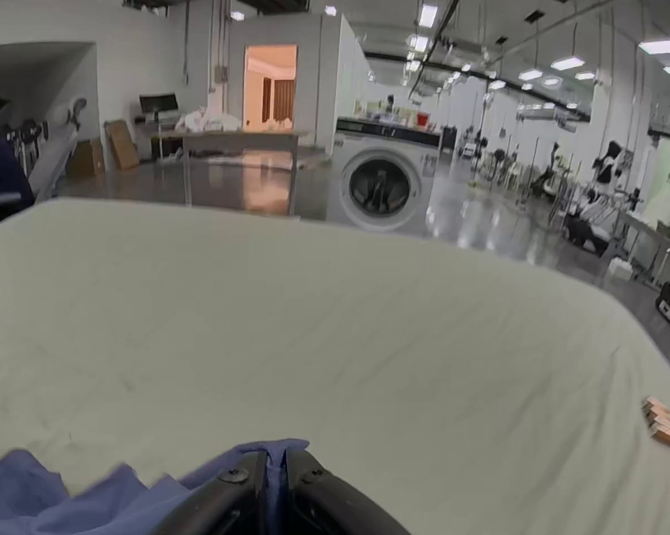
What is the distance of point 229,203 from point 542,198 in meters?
7.112

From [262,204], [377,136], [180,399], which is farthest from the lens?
[262,204]

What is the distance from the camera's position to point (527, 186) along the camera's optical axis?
21.791ft

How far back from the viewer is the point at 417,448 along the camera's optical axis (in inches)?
10.61

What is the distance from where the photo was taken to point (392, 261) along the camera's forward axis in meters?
0.646

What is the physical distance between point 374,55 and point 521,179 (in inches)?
167.81

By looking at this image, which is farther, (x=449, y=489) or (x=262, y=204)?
(x=262, y=204)

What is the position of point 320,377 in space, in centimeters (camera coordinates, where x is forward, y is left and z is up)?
(33.8, 1.4, -12.1)

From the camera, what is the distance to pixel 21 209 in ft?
2.949

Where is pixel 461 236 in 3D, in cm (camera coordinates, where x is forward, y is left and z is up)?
(294.4, -121.1, 32.1)

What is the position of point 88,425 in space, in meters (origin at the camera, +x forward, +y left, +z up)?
(0.220, 0.239, -0.149)

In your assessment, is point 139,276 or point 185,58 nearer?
point 139,276

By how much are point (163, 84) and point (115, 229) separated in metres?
6.277

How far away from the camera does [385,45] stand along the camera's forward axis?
6.184 meters

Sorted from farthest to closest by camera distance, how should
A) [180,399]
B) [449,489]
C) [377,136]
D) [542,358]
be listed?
[377,136] → [542,358] → [180,399] → [449,489]

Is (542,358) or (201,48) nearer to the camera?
(542,358)

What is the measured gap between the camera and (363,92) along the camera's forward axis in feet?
21.962

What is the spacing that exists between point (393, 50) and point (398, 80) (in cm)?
74.3

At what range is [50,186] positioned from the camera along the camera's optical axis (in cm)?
104.0

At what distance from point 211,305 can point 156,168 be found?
5.297 m

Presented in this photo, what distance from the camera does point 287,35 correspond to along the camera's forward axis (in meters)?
5.427

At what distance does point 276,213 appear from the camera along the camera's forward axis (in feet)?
8.973

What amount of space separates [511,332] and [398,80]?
7.479 metres
